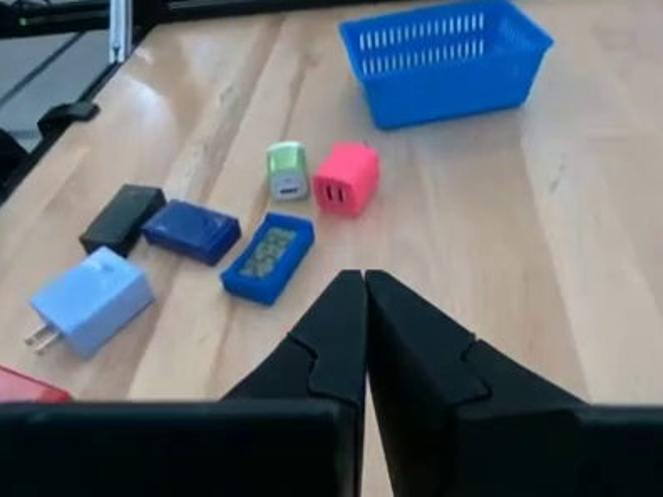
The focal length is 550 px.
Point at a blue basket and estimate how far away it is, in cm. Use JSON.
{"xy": [434, 46], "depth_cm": 50.4}
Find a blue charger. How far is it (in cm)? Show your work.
Pixel: (99, 295)
Edge pixels: (36, 351), (131, 264)
Size in the image = √((131 - 36)² + (351 - 264)²) = 129 px
Actual size ≈ 7.7 cm
Depth = focal length · actual size / size in the image = 550 · 7.7 / 129 = 32.8 cm
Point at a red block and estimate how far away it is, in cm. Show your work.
Pixel: (349, 173)
Edge pixels: (327, 210), (369, 147)
Size in the image = √((369 - 327)² + (210 - 147)²) = 76 px
Actual size ≈ 5.2 cm
Depth = focal length · actual size / size in the image = 550 · 5.2 / 76 = 37.6 cm
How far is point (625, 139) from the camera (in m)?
0.396
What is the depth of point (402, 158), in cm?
42.1
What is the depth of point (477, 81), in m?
0.425
